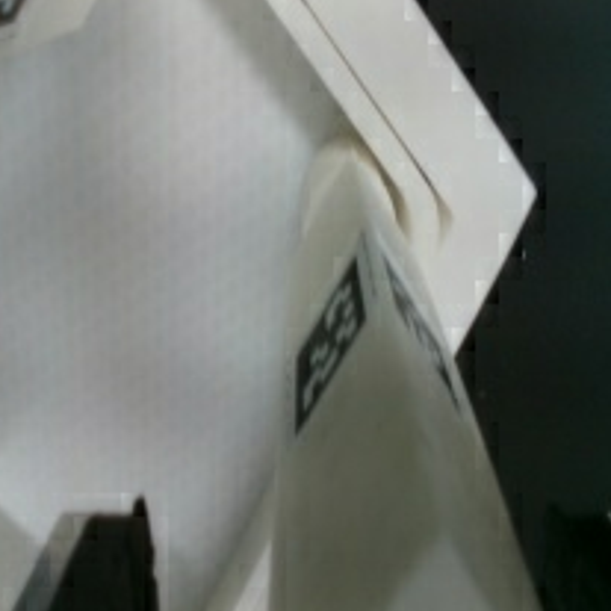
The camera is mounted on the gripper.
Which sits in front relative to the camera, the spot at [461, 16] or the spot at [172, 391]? spot at [461, 16]
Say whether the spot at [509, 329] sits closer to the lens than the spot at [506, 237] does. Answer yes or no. no
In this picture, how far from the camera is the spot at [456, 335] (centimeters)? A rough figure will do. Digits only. 17
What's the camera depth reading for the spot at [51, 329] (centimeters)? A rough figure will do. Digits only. 19
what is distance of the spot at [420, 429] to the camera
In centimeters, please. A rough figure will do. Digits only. 7
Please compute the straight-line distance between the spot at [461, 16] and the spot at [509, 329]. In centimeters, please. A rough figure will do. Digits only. 8
